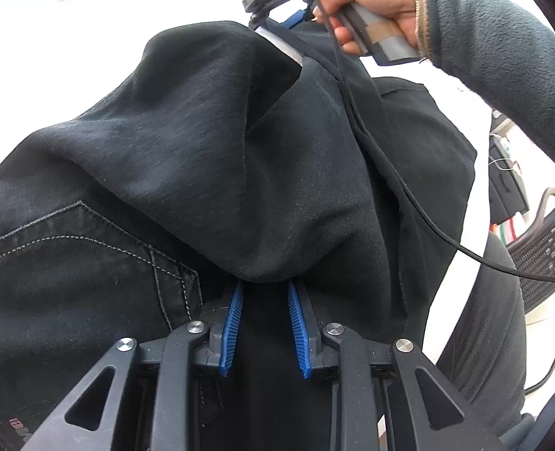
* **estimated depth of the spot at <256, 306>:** 12.1 cm
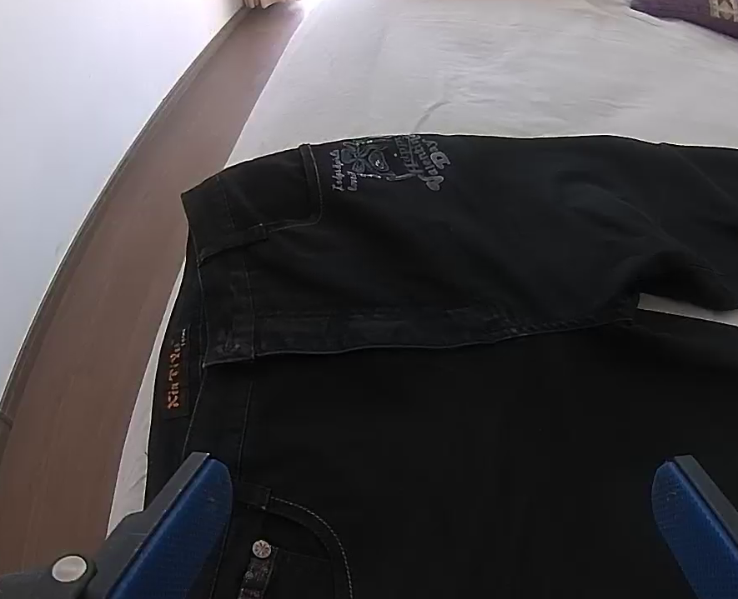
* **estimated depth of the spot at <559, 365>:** 32.6 cm
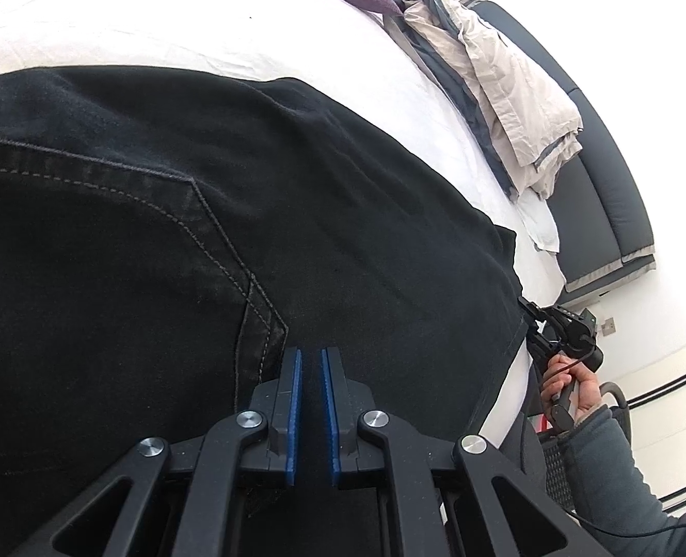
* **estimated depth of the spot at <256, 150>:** 13.8 cm
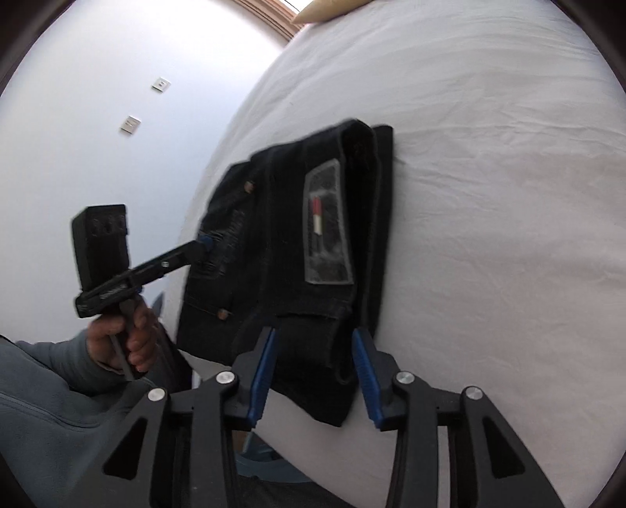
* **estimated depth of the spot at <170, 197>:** 111.5 cm
